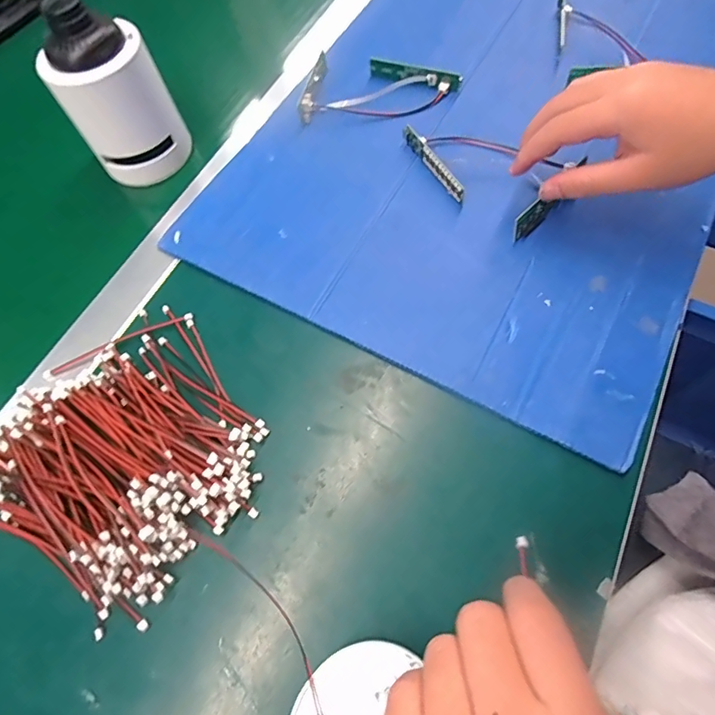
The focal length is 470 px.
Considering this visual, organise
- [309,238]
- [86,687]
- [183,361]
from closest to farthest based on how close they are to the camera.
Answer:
[86,687] < [183,361] < [309,238]

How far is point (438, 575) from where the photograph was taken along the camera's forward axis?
0.263 m

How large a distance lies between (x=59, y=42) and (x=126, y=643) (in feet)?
1.283

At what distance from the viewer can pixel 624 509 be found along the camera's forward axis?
263mm

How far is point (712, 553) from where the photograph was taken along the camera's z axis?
0.330 metres

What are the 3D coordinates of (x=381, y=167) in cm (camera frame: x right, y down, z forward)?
(1.9, -15.5, 37.9)

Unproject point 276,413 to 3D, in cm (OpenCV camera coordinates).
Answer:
(-5.3, 3.6, 30.5)

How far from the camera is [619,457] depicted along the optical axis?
0.892 ft

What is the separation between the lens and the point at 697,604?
32.7 cm

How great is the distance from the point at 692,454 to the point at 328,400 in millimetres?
669

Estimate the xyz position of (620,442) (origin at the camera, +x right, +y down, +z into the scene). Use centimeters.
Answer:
(15.6, 5.0, 27.6)

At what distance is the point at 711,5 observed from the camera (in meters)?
0.429

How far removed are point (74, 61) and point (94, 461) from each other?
28.0 cm

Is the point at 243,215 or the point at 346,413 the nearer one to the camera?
the point at 346,413

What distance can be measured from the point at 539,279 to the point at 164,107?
32.5 centimetres

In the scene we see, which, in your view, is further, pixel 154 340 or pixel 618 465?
pixel 154 340

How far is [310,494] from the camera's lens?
0.924 ft

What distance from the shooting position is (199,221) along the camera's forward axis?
1.217 feet

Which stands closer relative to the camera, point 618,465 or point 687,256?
point 618,465

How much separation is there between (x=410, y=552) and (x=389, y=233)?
0.224 meters

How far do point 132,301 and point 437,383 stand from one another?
0.771ft

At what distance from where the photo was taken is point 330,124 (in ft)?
1.303

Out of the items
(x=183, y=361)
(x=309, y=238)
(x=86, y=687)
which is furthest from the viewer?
(x=309, y=238)
